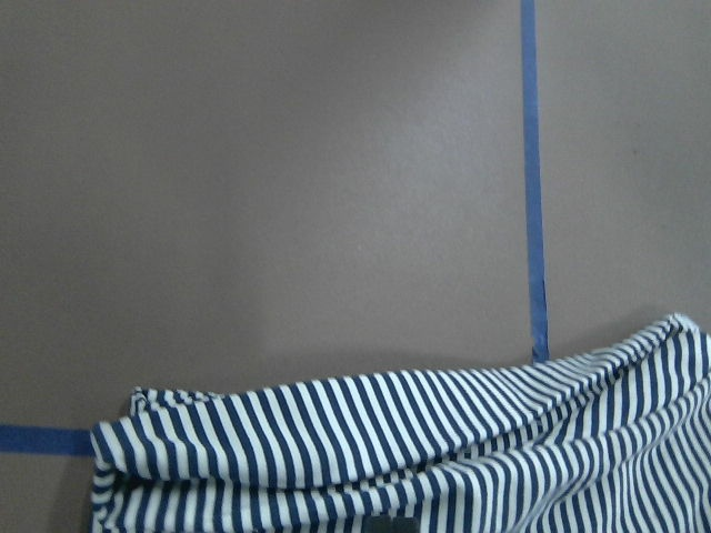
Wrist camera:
The real-world distance between the spot at <557, 262> and the spot at <226, 280> is approximately 17.1 cm.
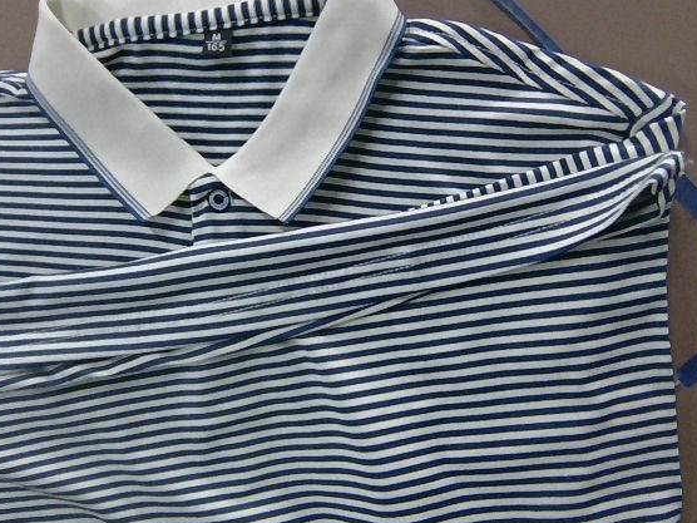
The real-world distance between the spot at <651, 406> and the spot at <454, 460> is approximately 9.5 cm.
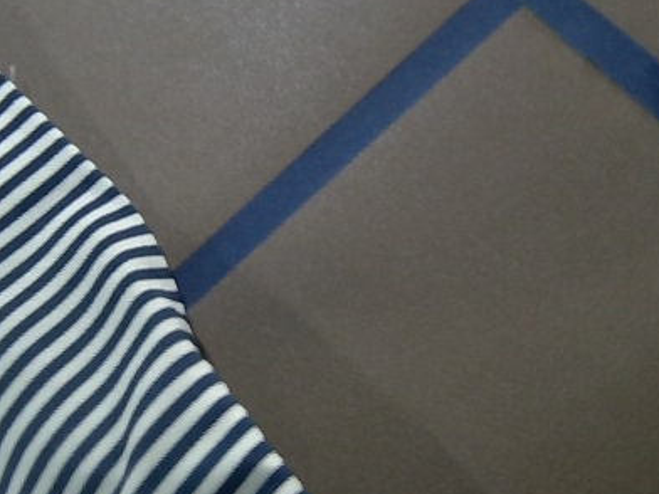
The real-world distance between the spot at <626, 320> and the spot at <115, 197> is approximately 11.9 cm.
